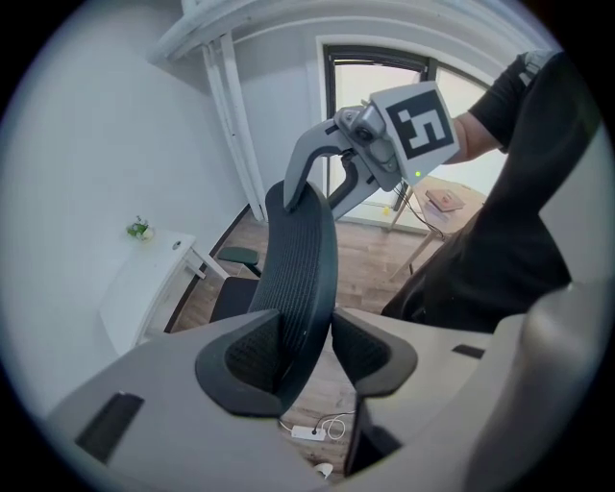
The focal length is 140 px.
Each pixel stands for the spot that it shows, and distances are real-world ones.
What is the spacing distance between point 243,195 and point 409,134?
2.26 metres

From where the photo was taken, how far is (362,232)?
1.74 m

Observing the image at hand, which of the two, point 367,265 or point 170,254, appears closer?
point 170,254

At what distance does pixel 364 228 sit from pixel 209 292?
201.4cm

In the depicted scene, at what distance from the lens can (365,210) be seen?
1.83 meters

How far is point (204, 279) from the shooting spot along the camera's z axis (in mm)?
1495

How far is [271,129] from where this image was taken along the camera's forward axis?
1.17m

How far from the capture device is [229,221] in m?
1.87

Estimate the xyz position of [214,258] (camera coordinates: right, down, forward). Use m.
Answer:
(-1.152, 0.201, 1.658)

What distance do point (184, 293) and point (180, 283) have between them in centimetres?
13.7

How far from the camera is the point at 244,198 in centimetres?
206.6

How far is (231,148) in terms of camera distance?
1.23m

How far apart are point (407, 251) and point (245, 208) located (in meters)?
2.33

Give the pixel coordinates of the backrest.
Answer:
(302, 258)

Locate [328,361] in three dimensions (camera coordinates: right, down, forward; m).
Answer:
(0.177, 0.940, 0.938)

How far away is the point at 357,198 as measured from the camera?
0.547 feet

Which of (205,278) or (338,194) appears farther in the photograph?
(205,278)

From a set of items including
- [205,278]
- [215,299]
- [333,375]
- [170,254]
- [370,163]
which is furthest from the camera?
[205,278]
